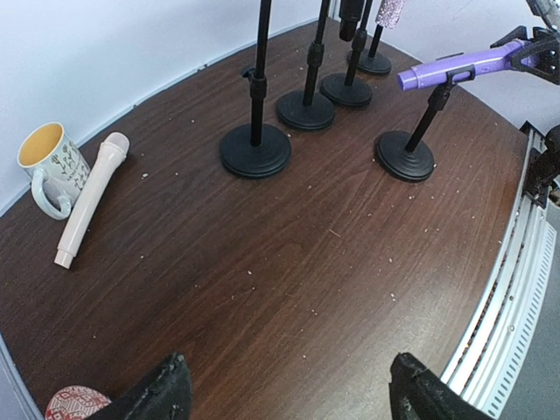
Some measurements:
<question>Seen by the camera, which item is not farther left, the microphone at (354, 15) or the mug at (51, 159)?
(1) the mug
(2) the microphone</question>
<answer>2</answer>
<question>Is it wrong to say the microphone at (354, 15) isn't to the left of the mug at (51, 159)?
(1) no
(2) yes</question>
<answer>1</answer>
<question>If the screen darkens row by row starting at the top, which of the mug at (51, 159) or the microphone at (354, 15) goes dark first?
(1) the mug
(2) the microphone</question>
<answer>2</answer>
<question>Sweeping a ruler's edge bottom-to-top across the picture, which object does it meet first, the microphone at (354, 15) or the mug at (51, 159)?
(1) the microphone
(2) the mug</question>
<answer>2</answer>
